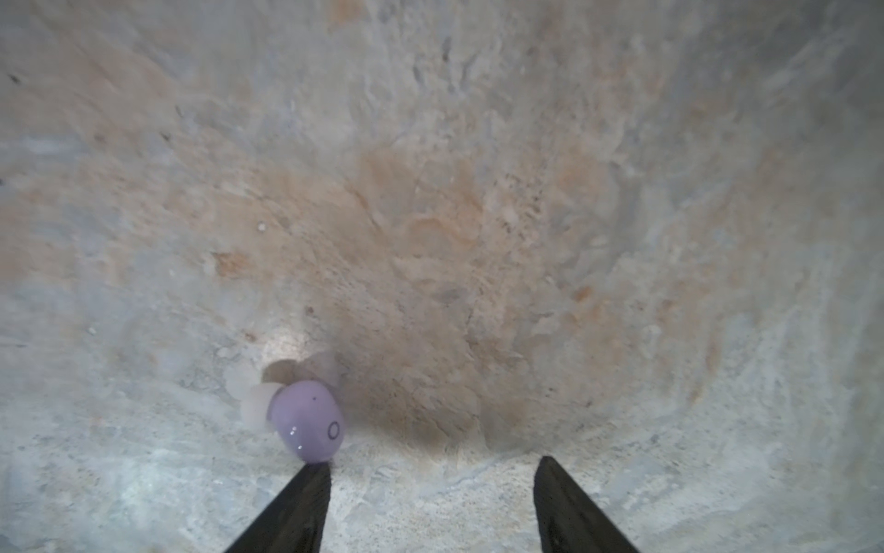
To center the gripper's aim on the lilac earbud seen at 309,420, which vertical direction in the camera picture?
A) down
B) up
B
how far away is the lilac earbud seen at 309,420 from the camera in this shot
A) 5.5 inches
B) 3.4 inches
B
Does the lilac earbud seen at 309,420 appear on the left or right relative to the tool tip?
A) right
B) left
B
